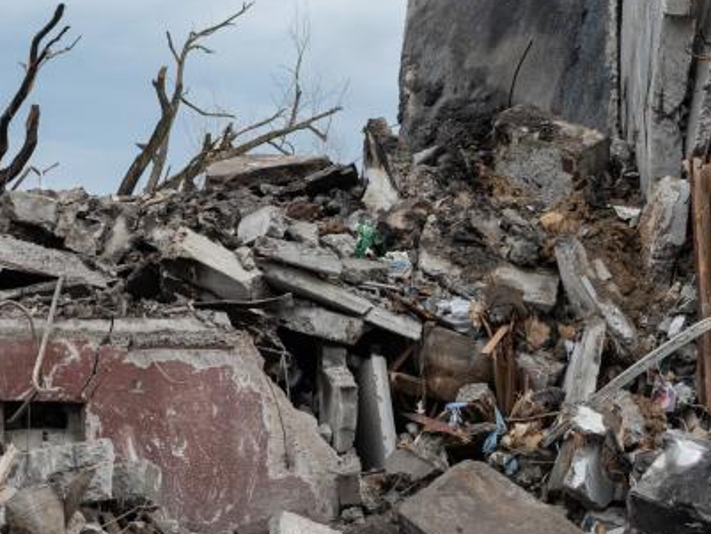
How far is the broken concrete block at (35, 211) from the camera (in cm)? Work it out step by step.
Edge pixels: (8, 210), (58, 210)
Physical size ≈ 30.5 cm
Size in the image = 58 - 8 = 50 px
Focal length ≈ 1450 px
Distance = focal length × physical size / size in the image = 1450 × 30.5 / 50 = 884.5 cm
